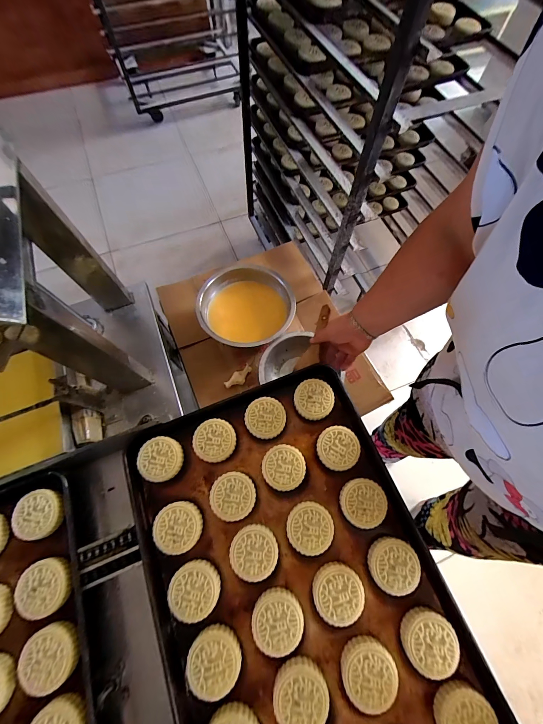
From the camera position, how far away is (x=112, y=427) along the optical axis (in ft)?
1.89

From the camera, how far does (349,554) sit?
0.47 m

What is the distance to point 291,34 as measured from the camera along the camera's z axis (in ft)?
2.58

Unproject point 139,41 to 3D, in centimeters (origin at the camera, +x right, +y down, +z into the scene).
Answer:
(-79.7, -193.3, 176.0)

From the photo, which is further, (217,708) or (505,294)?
(217,708)

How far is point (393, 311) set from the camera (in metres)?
0.48

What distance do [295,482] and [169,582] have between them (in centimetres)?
23.6

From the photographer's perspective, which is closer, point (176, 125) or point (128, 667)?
point (128, 667)

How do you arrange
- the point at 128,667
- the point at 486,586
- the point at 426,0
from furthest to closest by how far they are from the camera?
the point at 486,586, the point at 128,667, the point at 426,0

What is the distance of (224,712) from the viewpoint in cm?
39.6

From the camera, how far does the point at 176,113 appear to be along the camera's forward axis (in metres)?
1.87

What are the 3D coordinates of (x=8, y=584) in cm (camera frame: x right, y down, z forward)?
(-40.0, 33.8, 46.7)

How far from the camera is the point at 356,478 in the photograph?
1.663 feet

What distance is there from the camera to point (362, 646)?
41.3cm

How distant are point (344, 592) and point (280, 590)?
93 mm

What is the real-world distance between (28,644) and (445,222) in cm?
79.2

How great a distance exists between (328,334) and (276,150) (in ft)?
2.92

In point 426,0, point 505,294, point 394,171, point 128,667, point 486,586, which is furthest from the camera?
point 394,171

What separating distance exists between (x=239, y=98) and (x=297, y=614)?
271.2 cm

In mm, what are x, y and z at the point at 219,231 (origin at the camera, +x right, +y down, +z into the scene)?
(-282, -709, 1594)

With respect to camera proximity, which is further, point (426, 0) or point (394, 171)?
point (394, 171)

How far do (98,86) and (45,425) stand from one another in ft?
7.74

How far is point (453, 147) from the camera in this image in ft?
5.89
